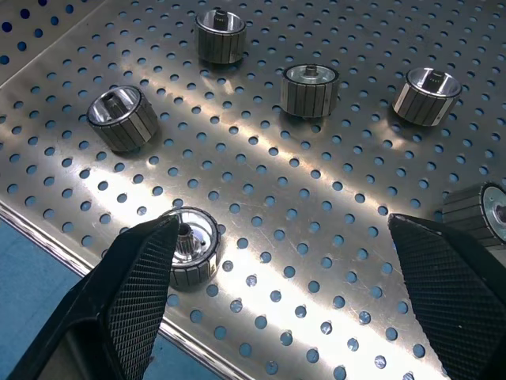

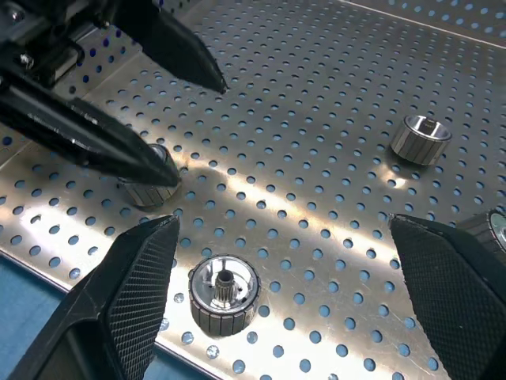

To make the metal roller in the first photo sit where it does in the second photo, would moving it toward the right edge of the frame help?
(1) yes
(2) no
1
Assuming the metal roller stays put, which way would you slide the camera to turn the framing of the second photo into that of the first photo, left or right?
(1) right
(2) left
1
